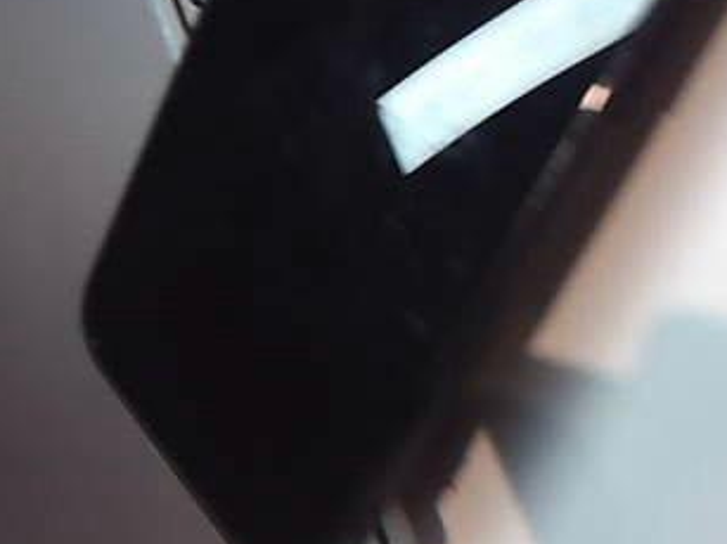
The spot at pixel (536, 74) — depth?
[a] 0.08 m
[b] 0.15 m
[b]
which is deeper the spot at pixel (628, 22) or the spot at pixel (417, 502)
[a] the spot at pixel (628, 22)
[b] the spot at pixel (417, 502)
[b]
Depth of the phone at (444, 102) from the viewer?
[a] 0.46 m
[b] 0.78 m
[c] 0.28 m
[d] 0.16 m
[d]
